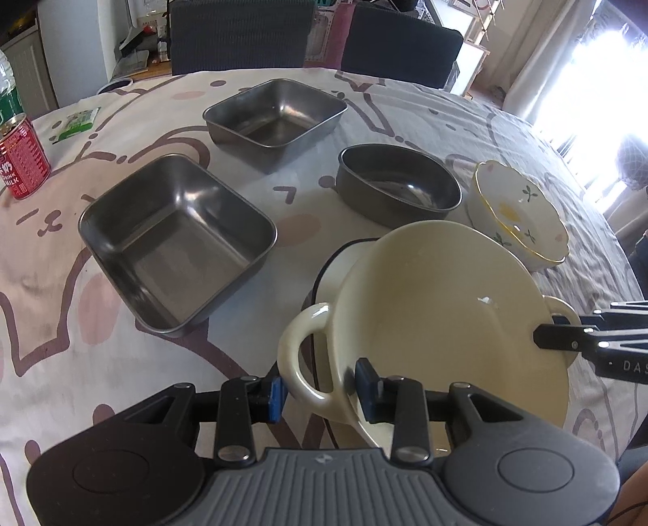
how far away is the round steel bowl at (x=399, y=184) from pixel (x=458, y=91)
Report lengths in inches.
About 95.1 in.

Distance of the round steel bowl at (x=399, y=184) from the lens? Report lengths in inches.
Depth: 12.0 in.

How far are pixel (x=362, y=274) and the cream bowl at (x=446, y=308) from each other? Report lengths in inches.
Around 3.2 in, point to point.

Less than 5 in from the camera: is that where the cream bowl at (x=446, y=308) is? Write 1 for yes and 0 for no.
0

Camera distance of pixel (x=346, y=300)? Report lengths in inches.
6.4 in or so.

